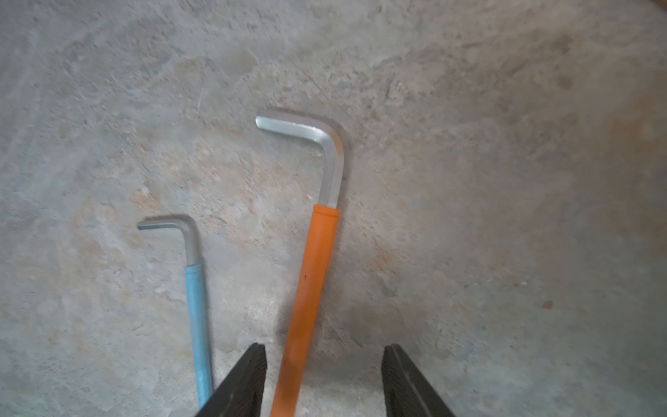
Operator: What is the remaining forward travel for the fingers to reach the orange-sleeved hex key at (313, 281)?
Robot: 14 millimetres.
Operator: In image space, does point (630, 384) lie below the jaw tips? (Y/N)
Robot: Y.
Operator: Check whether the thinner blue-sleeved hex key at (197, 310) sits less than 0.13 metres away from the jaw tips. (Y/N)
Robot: Y.
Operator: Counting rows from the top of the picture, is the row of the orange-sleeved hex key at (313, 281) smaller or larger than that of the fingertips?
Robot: Smaller.
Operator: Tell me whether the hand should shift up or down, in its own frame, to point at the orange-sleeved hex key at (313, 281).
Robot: Up.
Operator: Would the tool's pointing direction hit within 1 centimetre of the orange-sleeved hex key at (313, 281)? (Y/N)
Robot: N.
